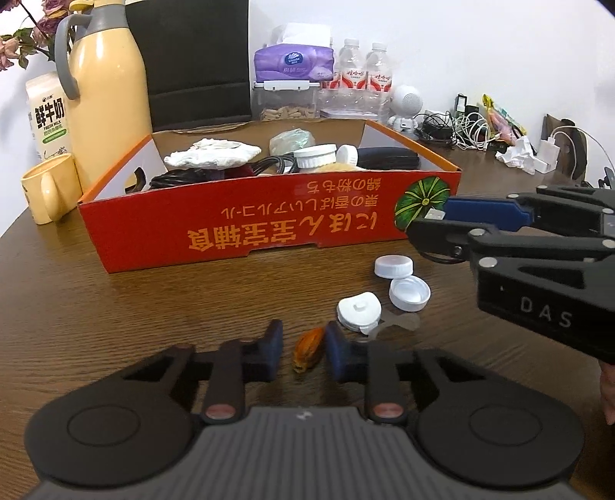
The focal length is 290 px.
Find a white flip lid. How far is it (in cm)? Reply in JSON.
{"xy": [359, 309], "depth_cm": 17.7}
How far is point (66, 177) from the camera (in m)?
0.295
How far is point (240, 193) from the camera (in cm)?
19.7
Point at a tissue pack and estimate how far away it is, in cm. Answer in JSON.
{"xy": [294, 64], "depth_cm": 41.0}
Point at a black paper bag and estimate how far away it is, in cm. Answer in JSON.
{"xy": [191, 57], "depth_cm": 38.6}
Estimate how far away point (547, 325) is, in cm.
6.5
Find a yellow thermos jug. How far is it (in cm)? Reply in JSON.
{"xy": [108, 96], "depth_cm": 27.6}
